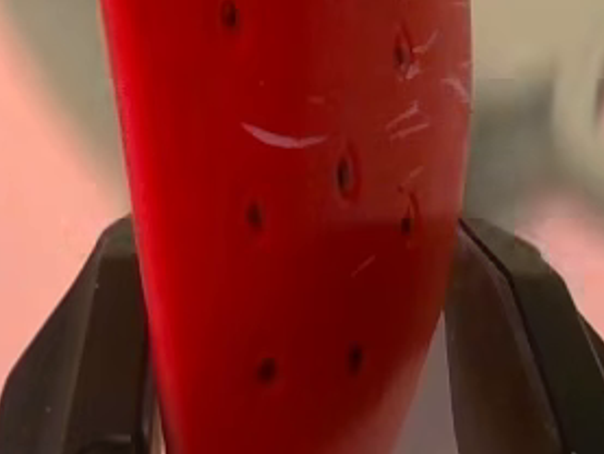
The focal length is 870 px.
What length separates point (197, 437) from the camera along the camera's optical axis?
0.081 metres

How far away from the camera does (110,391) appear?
0.268ft

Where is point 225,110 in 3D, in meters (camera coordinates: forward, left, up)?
(0.075, 0.007, 0.010)

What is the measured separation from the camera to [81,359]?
0.085 m

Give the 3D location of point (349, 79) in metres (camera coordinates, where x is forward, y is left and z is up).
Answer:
(0.088, -0.005, 0.015)

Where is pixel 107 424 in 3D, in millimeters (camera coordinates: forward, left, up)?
(78, 18, -18)

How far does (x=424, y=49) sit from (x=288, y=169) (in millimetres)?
29

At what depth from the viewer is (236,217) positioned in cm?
7.8

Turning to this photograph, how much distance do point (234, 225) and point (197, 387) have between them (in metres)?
0.015

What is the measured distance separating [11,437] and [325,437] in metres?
0.034

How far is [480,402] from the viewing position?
4.03 inches

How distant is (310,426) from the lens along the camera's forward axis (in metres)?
0.092

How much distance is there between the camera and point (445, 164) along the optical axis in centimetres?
10.7

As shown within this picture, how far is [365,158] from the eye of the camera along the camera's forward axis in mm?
91

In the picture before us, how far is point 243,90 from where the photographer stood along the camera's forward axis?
0.249 ft
